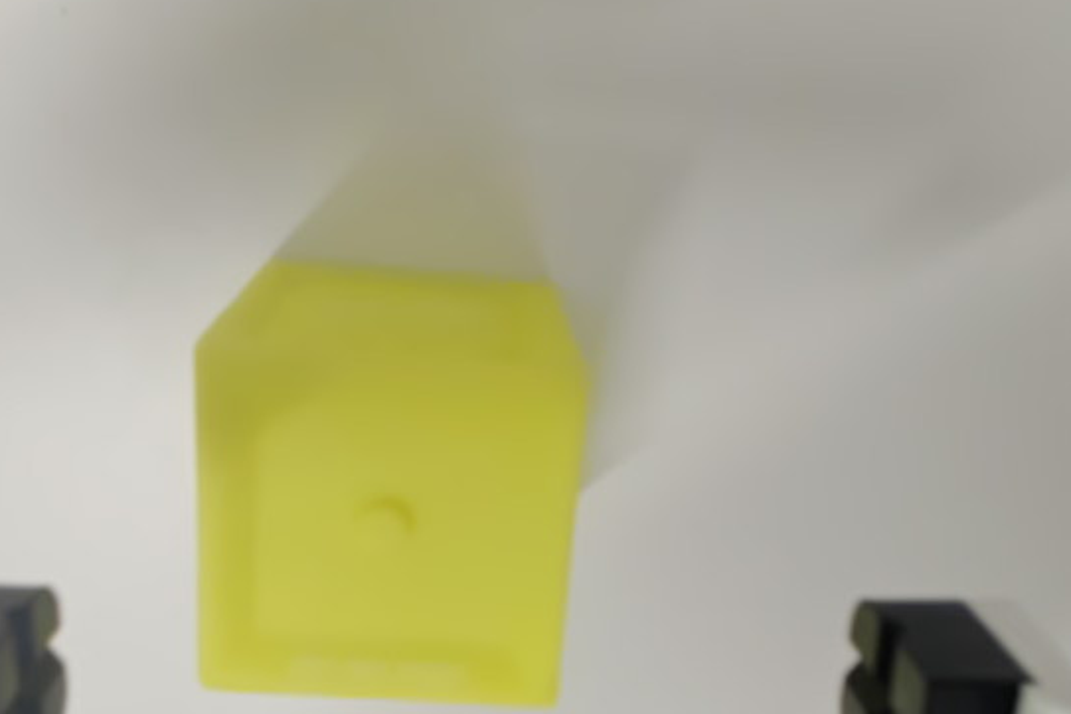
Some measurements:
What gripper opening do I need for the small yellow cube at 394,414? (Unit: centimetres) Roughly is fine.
5
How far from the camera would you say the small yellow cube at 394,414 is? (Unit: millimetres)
136
